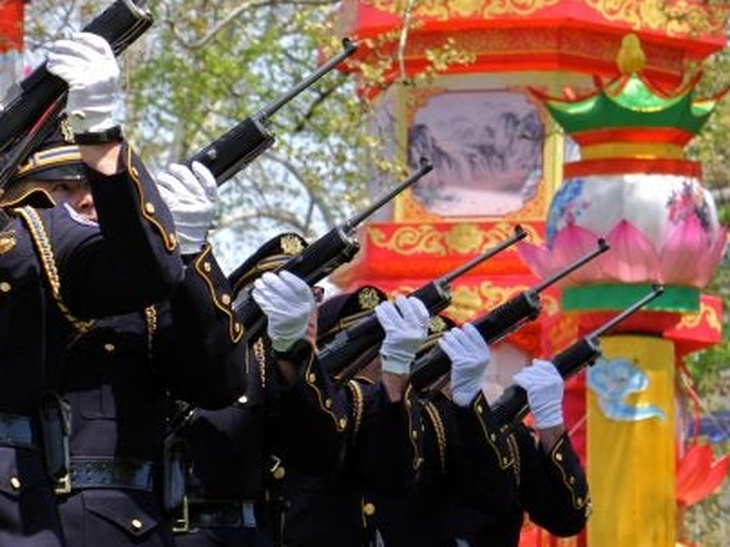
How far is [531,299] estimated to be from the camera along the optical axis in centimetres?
1977

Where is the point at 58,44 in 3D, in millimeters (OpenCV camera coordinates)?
(-569, -426, 10382)

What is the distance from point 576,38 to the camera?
92.7 ft

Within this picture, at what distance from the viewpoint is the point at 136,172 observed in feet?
34.1

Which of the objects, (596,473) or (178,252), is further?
(596,473)

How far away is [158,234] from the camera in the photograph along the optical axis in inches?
413

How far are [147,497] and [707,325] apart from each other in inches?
594

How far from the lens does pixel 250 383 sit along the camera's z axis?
47.0 feet

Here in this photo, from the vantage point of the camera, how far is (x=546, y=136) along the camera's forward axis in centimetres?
2842

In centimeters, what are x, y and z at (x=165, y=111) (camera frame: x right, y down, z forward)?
(-135, -110, 3786)

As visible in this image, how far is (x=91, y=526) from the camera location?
1177cm

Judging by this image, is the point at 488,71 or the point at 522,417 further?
the point at 488,71

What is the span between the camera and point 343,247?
50.3 feet

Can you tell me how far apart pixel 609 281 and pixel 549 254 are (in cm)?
63

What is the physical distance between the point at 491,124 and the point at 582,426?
213 cm

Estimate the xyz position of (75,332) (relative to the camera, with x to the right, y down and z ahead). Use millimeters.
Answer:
(-599, 122, 11544)

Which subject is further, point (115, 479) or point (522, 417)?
point (522, 417)

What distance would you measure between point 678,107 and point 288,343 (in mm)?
9328

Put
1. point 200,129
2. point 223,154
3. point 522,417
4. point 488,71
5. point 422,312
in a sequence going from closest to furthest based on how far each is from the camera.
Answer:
point 223,154 < point 422,312 < point 522,417 < point 488,71 < point 200,129

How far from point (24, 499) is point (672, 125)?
44.3ft

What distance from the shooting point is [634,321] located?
23.5m

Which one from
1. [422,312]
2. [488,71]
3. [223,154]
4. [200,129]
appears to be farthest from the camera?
[200,129]

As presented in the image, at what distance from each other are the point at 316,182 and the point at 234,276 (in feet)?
48.5
